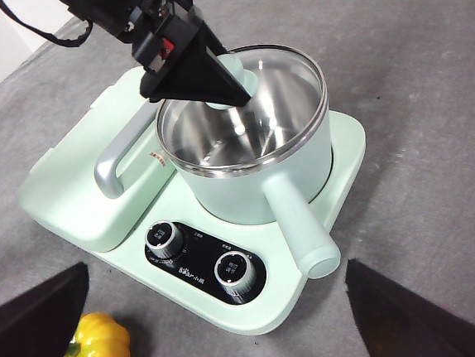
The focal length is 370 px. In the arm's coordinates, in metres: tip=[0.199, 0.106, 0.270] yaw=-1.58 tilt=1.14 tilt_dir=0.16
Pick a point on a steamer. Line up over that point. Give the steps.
Steamer: at (276, 185)
Going straight down, the gripper lands: below the image
Offset right in the image ≈ 0.007 m
Offset up in the image ≈ 0.139 m
Image right, in the arm's axes = (cos(yaw), sin(yaw)) = (cos(-1.58), sin(-1.58)) = (-0.009, -1.000)
Image up, in the arm's axes = (-sin(yaw), cos(yaw)) = (1.000, -0.009)
Move = offset right × image right + offset up × image up = 0.007 × (-0.009, -1.000) + 0.139 × (1.000, -0.009) = (0.139, -0.008) m
Target = tip + move = (0.199, 0.106) + (0.139, -0.008) = (0.338, 0.098) m
Length of the move = √(0.139² + (-0.008)²) = 0.139 m
Lined up to begin with (within 0.02 m)? 0.139 ≥ 0.02, so no
